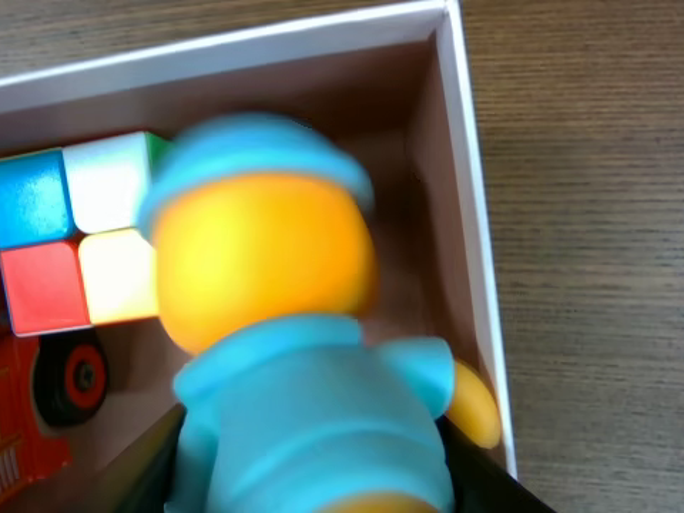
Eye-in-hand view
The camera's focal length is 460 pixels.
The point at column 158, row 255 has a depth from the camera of 4 in.
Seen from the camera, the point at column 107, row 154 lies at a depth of 5 in.
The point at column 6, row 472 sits 5 in from the camera.
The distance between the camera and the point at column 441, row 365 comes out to 3 in.
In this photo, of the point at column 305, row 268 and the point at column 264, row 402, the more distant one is the point at column 305, row 268.
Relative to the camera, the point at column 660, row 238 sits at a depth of 6 in.
